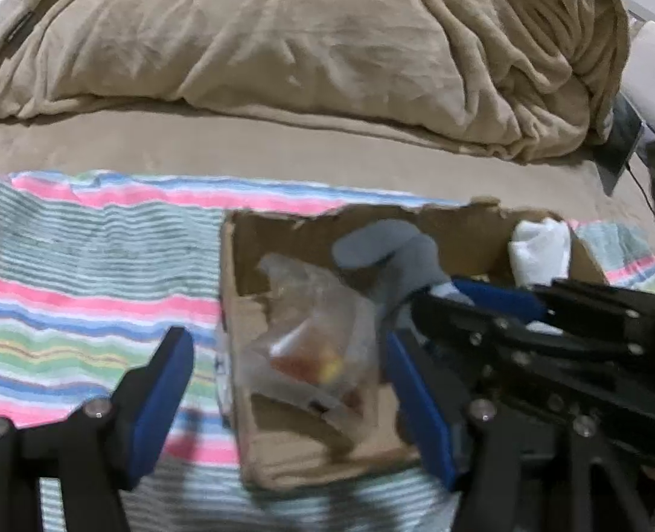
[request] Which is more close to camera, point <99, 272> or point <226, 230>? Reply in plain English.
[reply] Of point <99, 272> and point <226, 230>, the camera is closer to point <226, 230>.
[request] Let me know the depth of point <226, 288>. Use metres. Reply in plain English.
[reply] Point <226, 288> has a depth from the camera of 0.153 m.
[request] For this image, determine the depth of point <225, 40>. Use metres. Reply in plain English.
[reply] From where the picture was taken, point <225, 40> is about 0.304 m away.
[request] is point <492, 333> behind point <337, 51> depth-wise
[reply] nope
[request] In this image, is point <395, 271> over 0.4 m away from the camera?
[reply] nope
